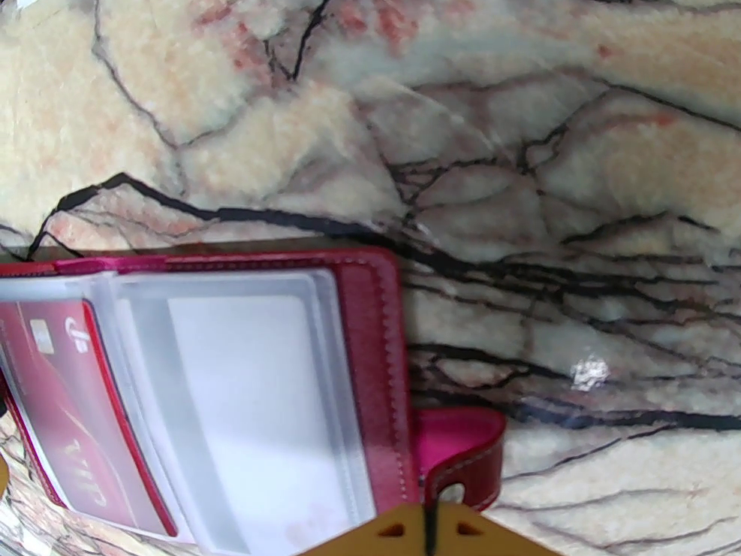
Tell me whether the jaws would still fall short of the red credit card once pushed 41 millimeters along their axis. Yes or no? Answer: no
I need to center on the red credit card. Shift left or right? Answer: My answer: left.
